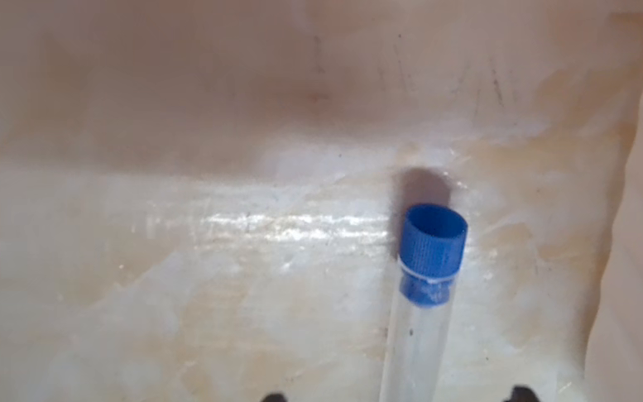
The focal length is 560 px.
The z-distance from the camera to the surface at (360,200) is 13.7 centimetres.
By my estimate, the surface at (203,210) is 13.7 centimetres from the camera.
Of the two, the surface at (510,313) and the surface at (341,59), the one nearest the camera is the surface at (341,59).
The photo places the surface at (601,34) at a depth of 12.0 centimetres.
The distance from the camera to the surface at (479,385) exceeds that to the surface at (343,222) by 2.5 centimetres.
